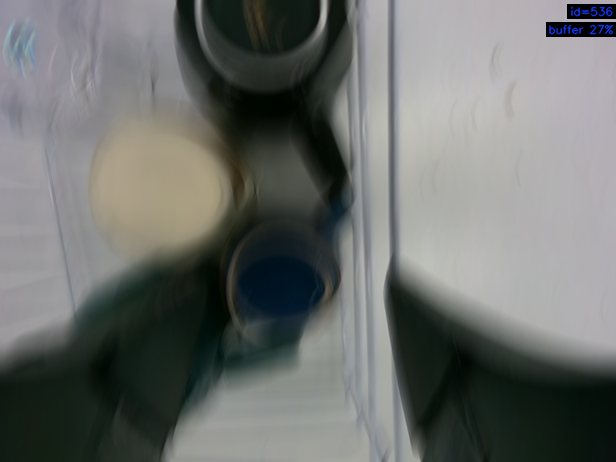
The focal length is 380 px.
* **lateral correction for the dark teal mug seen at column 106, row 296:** left 9 cm
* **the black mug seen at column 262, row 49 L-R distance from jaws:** left 1 cm
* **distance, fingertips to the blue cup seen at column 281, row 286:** 3 cm
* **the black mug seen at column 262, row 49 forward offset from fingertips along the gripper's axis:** 6 cm
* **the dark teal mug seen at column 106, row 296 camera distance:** 17 cm
